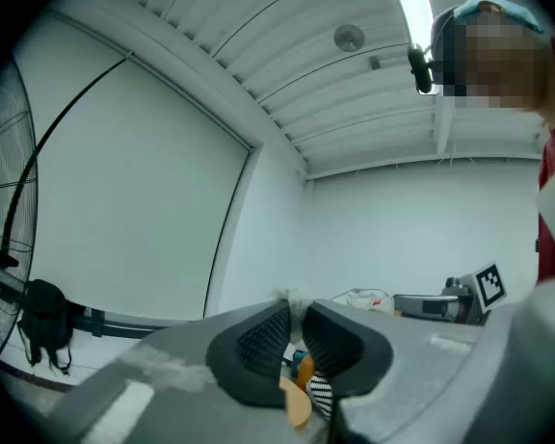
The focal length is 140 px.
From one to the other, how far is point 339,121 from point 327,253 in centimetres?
169.2

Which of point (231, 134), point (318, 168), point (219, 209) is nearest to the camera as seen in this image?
point (219, 209)

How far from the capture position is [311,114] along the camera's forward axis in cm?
148.2

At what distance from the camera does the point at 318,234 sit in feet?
6.507

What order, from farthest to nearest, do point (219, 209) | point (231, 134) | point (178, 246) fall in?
point (231, 134) > point (219, 209) > point (178, 246)

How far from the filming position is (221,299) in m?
1.107

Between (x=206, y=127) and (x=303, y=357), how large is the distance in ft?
8.660

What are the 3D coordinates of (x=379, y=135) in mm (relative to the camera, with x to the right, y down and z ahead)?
(1283, -1130, 1444)

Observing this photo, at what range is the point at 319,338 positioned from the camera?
0.073 metres

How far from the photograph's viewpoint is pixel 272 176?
1.774 m

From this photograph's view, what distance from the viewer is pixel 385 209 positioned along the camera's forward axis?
1.547 meters

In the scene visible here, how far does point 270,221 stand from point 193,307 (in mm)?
1171

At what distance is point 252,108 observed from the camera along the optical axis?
146.9 centimetres

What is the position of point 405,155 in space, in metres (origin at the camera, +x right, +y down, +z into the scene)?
(1.636, -0.879, 1.382)

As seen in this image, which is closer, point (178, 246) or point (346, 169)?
point (178, 246)

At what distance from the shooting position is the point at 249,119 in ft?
4.856

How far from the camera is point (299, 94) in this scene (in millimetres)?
1295

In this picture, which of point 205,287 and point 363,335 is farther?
point 205,287

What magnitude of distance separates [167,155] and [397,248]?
2484 millimetres

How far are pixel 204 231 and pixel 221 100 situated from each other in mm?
1355

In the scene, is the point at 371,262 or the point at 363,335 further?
the point at 371,262

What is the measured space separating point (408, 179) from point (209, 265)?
2558 millimetres

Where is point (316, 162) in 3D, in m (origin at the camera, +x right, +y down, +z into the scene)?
(0.626, -0.982, 2.217)
